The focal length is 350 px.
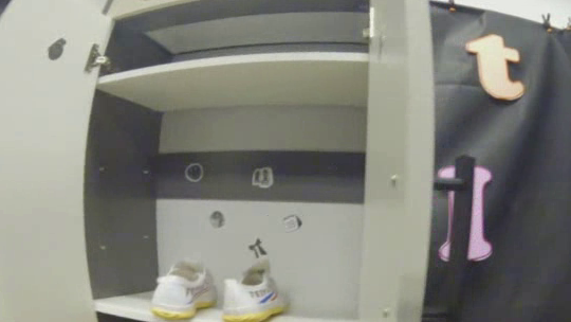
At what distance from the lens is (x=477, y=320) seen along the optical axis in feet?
2.297

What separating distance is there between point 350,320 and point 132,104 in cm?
56.3

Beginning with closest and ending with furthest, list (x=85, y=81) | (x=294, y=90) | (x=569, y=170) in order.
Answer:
1. (x=85, y=81)
2. (x=294, y=90)
3. (x=569, y=170)

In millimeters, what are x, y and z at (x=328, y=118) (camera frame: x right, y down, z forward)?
(78, -93, 632)

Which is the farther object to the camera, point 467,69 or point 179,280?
point 467,69

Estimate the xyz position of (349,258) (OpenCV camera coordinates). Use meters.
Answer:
(0.118, 0.205, 0.595)

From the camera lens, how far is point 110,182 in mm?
527

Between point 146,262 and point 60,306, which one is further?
point 146,262

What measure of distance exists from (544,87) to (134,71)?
978 millimetres

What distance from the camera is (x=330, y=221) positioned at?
608mm

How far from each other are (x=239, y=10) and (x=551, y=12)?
993 millimetres

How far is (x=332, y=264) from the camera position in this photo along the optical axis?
1.964 ft

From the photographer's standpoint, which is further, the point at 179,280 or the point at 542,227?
the point at 542,227

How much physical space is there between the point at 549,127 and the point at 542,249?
1.276 ft

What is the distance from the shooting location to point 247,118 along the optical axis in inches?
25.77

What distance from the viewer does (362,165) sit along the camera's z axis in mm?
611

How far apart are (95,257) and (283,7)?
542 mm

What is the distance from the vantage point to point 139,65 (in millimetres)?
584

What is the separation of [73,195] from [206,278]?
0.255m

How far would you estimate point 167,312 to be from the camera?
1.289 feet

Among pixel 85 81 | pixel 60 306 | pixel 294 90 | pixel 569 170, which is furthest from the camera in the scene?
pixel 569 170

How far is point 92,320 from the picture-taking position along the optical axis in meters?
0.421

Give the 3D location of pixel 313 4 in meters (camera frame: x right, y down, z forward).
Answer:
(0.033, -0.294, 0.501)
